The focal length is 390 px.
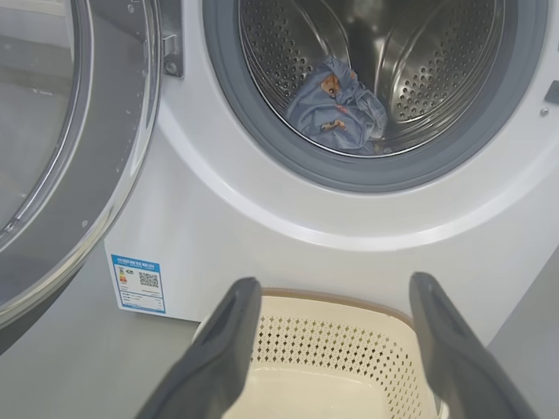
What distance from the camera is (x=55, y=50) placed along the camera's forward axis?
0.26 meters

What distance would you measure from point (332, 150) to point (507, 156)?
0.715 ft

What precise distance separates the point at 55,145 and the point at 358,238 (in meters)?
0.34

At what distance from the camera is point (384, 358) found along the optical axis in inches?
21.32

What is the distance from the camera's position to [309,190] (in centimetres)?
46.7

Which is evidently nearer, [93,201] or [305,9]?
[93,201]

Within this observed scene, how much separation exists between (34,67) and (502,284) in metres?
0.53

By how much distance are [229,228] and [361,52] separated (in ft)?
1.36

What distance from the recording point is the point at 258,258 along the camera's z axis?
518 mm

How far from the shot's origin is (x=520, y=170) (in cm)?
39.7

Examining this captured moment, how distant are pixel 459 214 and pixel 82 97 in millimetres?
393

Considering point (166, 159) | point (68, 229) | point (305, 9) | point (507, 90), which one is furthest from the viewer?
point (305, 9)

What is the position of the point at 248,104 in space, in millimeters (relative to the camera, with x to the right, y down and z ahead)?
(-31, -110, 416)

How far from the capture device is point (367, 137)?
0.53 m

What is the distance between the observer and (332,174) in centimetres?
45.1

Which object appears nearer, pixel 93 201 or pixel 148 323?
pixel 93 201

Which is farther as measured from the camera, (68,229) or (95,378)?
(95,378)

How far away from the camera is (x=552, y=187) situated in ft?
1.26

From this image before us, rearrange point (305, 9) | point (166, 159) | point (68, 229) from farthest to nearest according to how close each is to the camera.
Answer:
point (305, 9), point (166, 159), point (68, 229)

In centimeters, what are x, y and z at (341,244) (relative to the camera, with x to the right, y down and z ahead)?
(8.0, 4.6, 49.0)

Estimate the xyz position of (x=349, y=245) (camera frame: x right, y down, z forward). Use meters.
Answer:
(0.090, 0.047, 0.488)

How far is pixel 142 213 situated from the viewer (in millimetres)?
510

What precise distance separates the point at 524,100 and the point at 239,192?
332 mm
